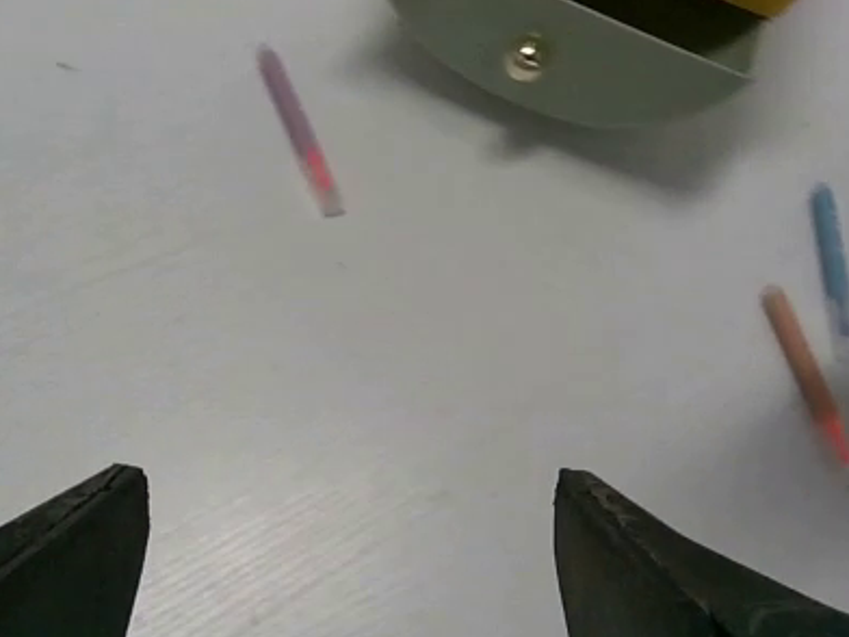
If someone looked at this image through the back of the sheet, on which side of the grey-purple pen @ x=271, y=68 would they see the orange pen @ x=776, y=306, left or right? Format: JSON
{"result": "left"}

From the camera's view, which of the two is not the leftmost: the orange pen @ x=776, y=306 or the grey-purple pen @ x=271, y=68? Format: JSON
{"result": "the orange pen"}

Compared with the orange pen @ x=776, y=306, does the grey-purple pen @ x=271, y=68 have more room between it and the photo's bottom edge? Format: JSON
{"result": "yes"}

